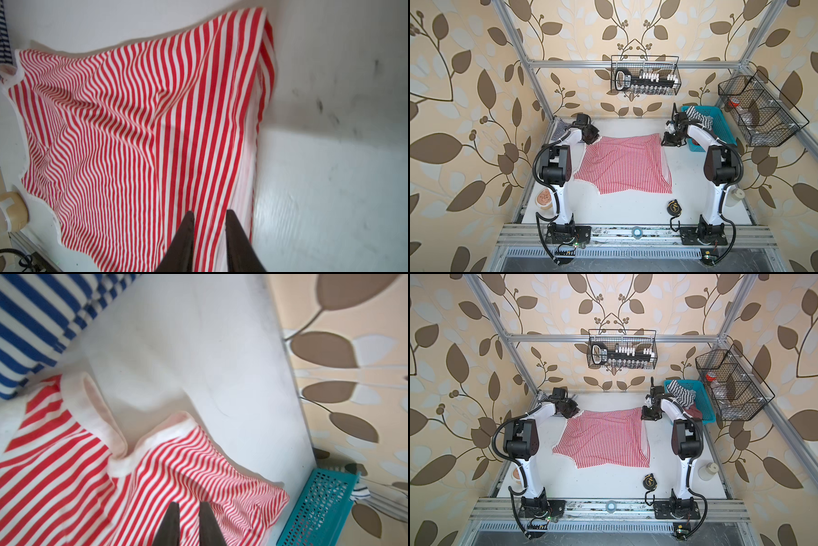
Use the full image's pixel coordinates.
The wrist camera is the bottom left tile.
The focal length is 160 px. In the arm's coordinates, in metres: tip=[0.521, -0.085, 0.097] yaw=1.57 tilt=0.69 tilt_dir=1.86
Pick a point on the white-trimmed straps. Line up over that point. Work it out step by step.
White-trimmed straps: pixel (98, 414)
Going straight down, the gripper lands at: (140, 461)
Gap right in the picture ≈ -0.025 m
Gap up in the picture ≈ 0.042 m
Picture right, in the arm's axes = (cos(yaw), sin(yaw)) = (cos(1.57), sin(1.57)) = (0.001, 1.000)
Picture up, in the arm's axes = (-sin(yaw), cos(yaw)) = (-1.000, 0.001)
Move = gap right × picture right + gap up × picture up = -0.025 × (0.001, 1.000) + 0.042 × (-1.000, 0.001) = (-0.042, -0.025) m
Goal = tip + move = (0.521, -0.085) + (-0.042, -0.025) = (0.479, -0.110) m
Length of the move = √((-0.042)² + (-0.025)²) = 0.049 m
Lined up already (within 0.02 m)? 0.049 ≥ 0.02, so no
